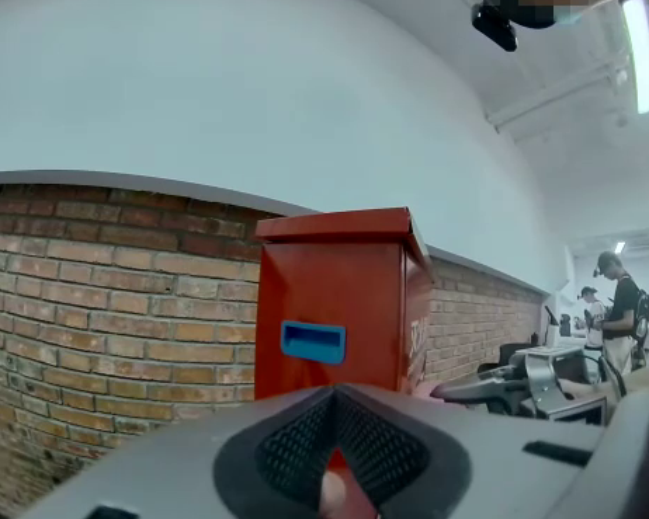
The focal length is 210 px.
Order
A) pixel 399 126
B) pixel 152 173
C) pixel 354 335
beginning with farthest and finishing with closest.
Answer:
pixel 399 126 → pixel 152 173 → pixel 354 335

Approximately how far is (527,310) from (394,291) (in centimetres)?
252.2

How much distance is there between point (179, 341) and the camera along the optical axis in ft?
1.569

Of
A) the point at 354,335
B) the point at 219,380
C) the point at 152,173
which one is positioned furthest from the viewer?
the point at 219,380

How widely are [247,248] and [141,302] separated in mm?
328

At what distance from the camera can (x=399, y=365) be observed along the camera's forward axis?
0.535 ft

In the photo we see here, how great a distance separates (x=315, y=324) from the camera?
0.207 metres

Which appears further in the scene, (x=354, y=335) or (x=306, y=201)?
(x=306, y=201)

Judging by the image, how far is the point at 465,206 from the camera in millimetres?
904

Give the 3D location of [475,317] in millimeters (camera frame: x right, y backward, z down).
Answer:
(922, -1092, 342)

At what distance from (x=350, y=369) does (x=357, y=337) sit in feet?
0.105

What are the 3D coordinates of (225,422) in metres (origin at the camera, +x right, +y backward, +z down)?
(-0.040, -0.065, 0.063)

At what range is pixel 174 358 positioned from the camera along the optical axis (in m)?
0.464

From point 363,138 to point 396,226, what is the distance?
0.633m

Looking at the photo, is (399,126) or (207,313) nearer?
(207,313)

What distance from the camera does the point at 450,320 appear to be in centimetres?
96.8

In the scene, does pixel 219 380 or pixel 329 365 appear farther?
pixel 219 380

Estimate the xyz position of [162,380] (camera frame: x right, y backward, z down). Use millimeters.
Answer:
(-440, -436, 315)

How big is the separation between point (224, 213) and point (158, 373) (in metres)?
0.481

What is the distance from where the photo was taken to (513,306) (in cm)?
140.9

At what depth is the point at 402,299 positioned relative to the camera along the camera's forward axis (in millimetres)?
175

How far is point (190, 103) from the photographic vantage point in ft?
1.446

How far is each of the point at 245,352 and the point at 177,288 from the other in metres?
0.256
